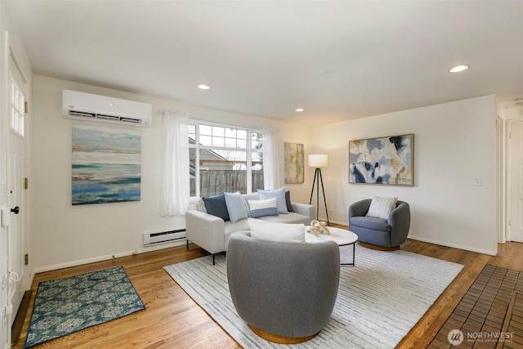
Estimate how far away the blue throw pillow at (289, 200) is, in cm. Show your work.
Edge pixels: (286, 190), (290, 212)
Real span ≈ 39.9 cm
Span in the image = √((290 − 286)² + (212 − 190)²) = 22 px
Focal length ≈ 240 px
Depth = focal length × real span ÷ span in the image = 240 × 39.9 ÷ 22 = 435.3 cm
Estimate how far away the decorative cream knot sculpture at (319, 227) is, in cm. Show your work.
Edge pixels: (308, 226), (329, 232)
Real span ≈ 28.1 cm
Span in the image = √((329 − 308)² + (232 − 226)²) = 22 px
Depth = focal length × real span ÷ span in the image = 240 × 28.1 ÷ 22 = 306.5 cm
